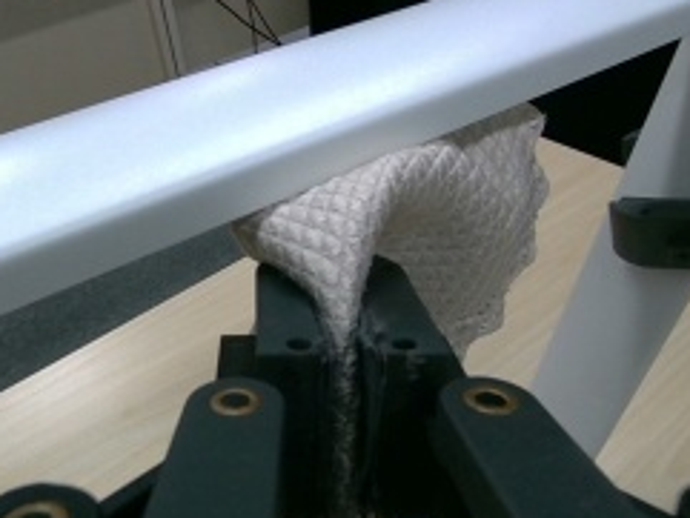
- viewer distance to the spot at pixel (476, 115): 0.099 meters.
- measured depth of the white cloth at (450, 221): 0.109 meters.
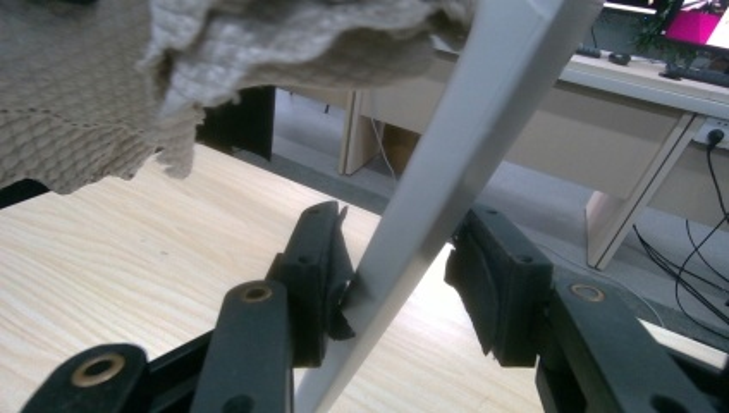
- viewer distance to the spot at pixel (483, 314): 0.085 meters.
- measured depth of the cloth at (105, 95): 0.073 meters.
